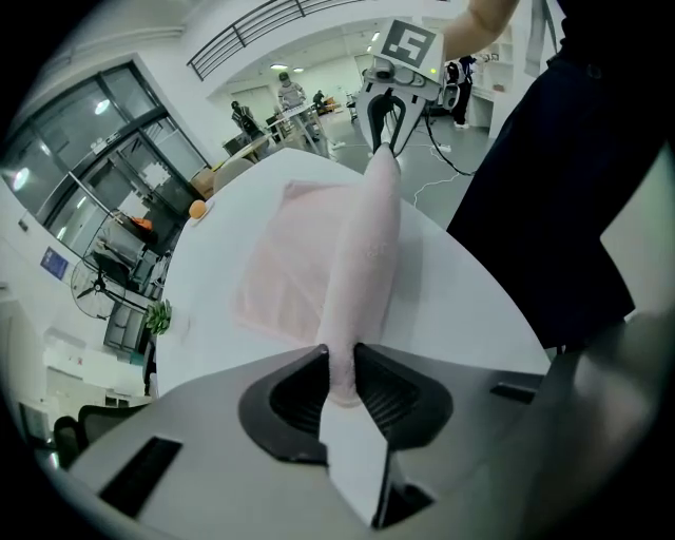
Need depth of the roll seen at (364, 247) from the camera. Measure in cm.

Around 12.7 cm.

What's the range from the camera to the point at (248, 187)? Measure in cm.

I'd say 48.4 cm.

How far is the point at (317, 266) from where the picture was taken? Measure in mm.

Close to 227 mm.

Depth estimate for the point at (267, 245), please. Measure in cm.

It's 28.5 cm away.

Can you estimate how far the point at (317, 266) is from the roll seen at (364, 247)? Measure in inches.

4.4 in or so.

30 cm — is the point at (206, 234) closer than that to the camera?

no

